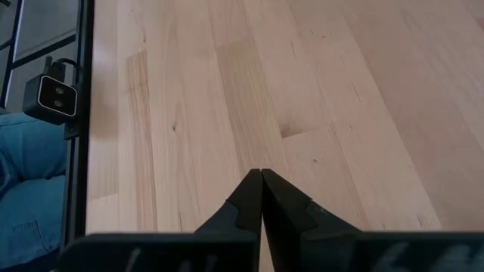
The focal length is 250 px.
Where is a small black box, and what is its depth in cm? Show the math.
Position in the image: (49, 97)
Edge pixels: (44, 120), (57, 80)
Size in the image = √((57 − 44)² + (120 − 80)²) = 42 px
True size ≈ 5.1 cm
Depth = focal length × true size / size in the image = 250 × 5.1 / 42 = 30.4 cm
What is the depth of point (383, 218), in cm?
18.8
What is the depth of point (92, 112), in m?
0.321
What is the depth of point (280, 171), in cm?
22.3
